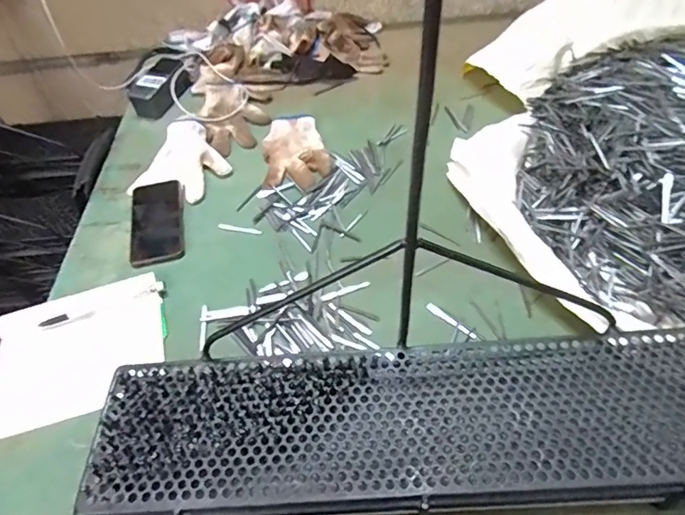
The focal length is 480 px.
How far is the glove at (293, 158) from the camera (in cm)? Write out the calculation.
Endpoints: (305, 116), (305, 191)
Actual size ~ 12.9 cm
Size in pixels = 191 - 116 = 75 px
Depth = focal length * actual size / size in pixels = 480 * 12.9 / 75 = 82.6 cm
